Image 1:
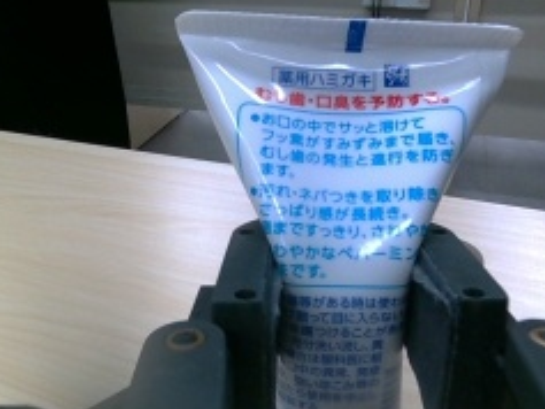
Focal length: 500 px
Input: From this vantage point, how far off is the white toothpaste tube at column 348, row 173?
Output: 3.4 inches
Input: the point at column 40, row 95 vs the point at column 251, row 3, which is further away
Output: the point at column 251, row 3
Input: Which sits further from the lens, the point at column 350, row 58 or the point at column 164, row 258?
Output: the point at column 164, row 258
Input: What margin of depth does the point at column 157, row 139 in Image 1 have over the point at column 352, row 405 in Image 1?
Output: 73.5 inches
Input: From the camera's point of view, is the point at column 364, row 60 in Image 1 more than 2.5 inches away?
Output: yes
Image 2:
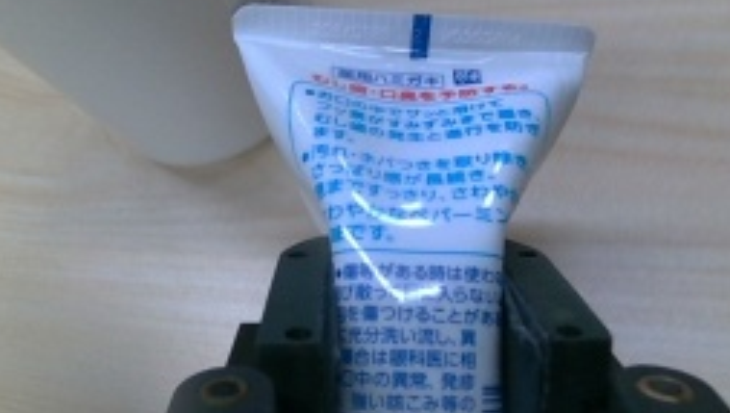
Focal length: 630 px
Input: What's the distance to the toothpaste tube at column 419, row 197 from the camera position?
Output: 3.5 inches
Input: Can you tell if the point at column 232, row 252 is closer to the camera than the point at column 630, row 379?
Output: no
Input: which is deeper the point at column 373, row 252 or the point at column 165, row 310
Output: the point at column 165, row 310
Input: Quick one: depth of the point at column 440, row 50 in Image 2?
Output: 3.8 inches
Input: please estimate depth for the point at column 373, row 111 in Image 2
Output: 3.7 inches
